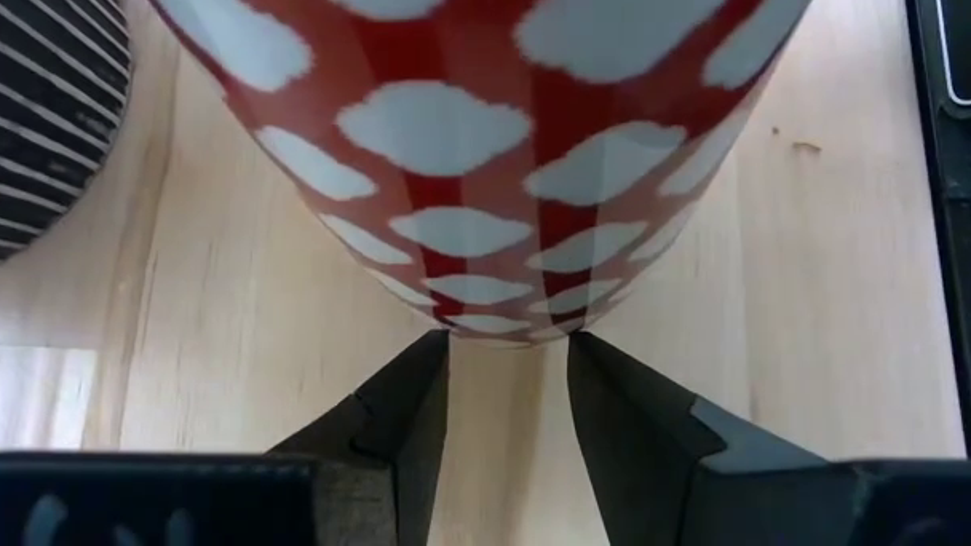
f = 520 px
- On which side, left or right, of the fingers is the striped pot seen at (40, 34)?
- Left
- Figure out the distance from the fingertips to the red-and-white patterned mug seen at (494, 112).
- 7.2 cm
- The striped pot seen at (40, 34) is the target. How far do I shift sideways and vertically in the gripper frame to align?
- Left by 11.0 cm, up by 6.5 cm
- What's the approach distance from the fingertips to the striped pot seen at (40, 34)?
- 3.4 cm
